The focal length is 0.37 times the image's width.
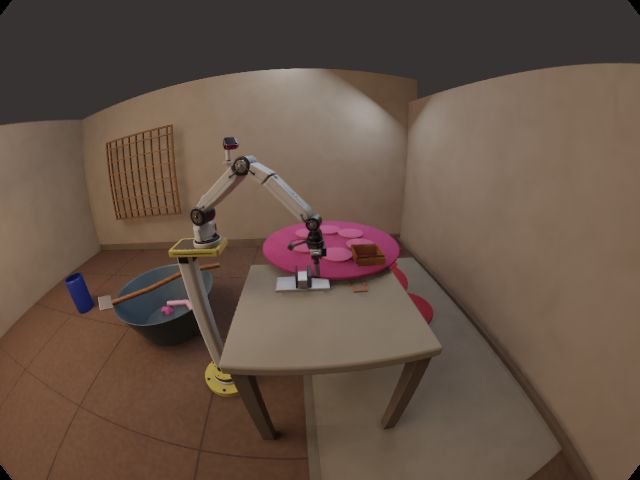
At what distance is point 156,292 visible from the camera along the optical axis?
6.524 feet

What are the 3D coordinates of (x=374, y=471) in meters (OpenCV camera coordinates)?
(0.282, 1.197, 0.772)

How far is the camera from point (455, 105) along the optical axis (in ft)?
6.185

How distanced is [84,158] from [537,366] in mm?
6571

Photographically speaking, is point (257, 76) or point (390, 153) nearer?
point (257, 76)

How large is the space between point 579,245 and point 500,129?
1.102m

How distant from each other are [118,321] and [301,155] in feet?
10.024

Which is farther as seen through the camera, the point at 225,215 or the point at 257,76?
the point at 225,215

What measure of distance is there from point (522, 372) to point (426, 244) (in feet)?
6.489

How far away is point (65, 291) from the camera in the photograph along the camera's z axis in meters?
1.920

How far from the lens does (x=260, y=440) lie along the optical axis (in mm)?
964

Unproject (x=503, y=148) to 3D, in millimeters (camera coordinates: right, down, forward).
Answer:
(1469, -733, 1383)

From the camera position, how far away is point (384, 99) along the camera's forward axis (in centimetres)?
287.1

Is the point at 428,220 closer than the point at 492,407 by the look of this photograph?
No

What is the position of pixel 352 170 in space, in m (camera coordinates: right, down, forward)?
(0.464, -0.992, 3.242)

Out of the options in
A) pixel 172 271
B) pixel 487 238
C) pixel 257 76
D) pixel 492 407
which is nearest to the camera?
pixel 492 407

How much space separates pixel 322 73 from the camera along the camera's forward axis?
105.38 inches

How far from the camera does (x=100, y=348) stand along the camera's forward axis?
1.318 meters

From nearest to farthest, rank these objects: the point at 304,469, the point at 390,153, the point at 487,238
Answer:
the point at 304,469 < the point at 487,238 < the point at 390,153

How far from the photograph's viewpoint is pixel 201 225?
0.934 meters

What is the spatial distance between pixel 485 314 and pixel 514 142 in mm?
1479

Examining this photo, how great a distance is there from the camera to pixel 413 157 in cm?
302.0

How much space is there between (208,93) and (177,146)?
898mm
